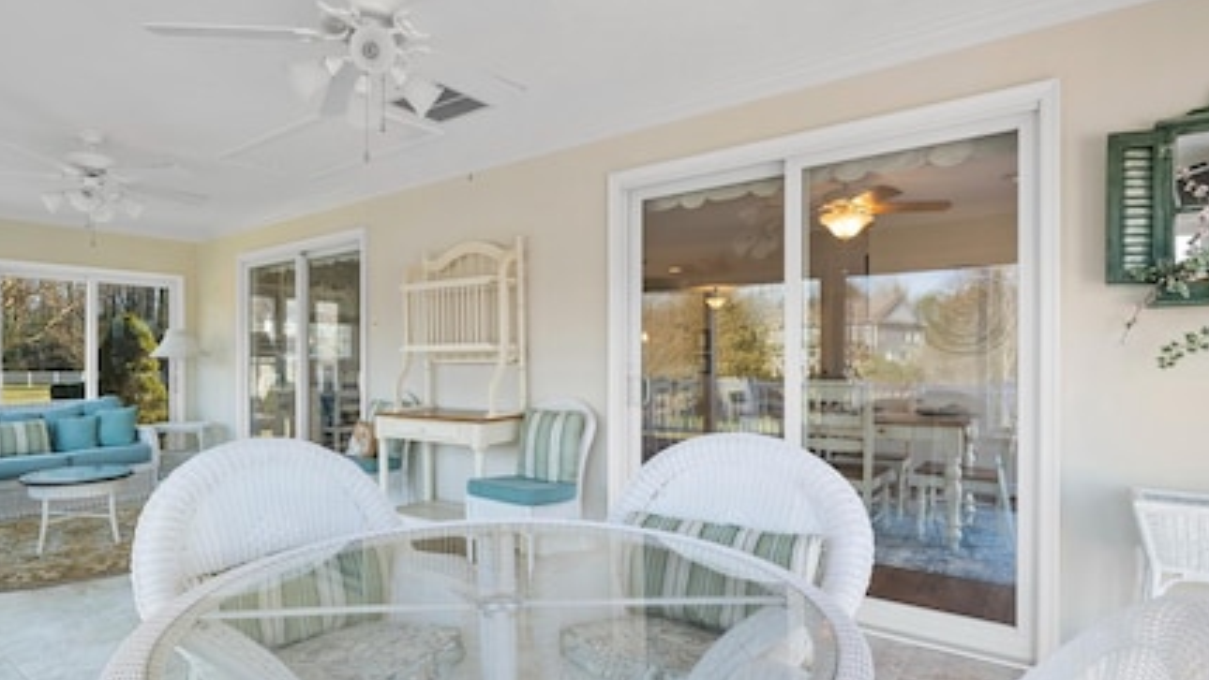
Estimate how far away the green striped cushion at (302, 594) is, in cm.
157.6
